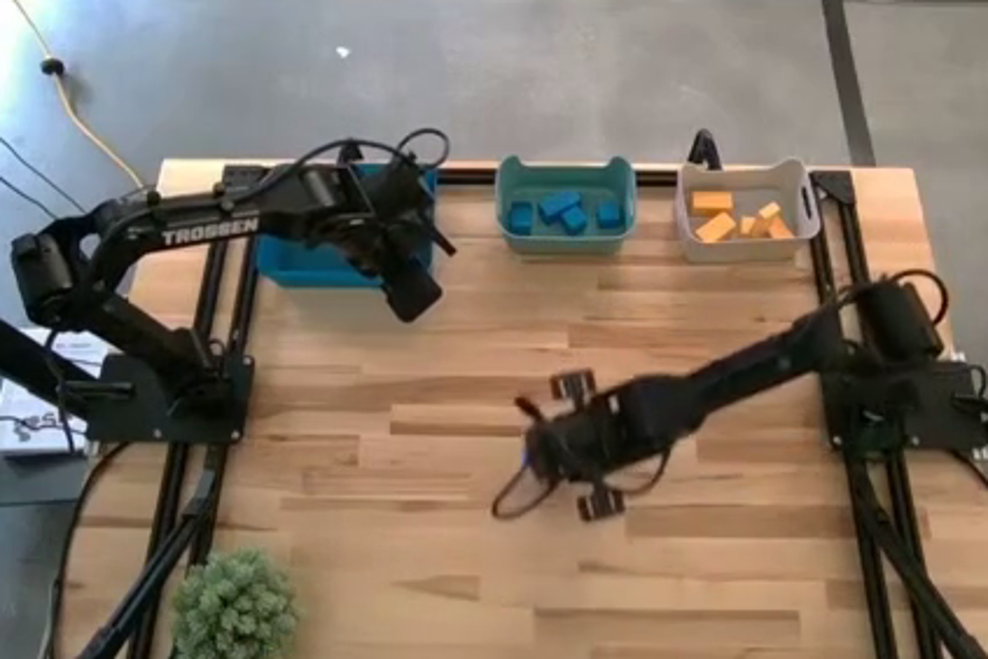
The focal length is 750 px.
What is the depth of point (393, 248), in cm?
92.3
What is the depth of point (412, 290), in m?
0.907
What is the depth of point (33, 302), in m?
0.665
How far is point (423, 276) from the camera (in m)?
0.911
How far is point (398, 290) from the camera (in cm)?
91.3
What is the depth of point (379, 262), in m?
0.915
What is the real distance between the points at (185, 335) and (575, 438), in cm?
49.8
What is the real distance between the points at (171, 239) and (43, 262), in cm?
11.2
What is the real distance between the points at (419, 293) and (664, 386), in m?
0.325
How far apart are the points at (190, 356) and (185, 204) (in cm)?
24.9
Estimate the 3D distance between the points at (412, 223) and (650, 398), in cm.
36.5
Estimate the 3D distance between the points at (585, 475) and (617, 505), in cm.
5.2
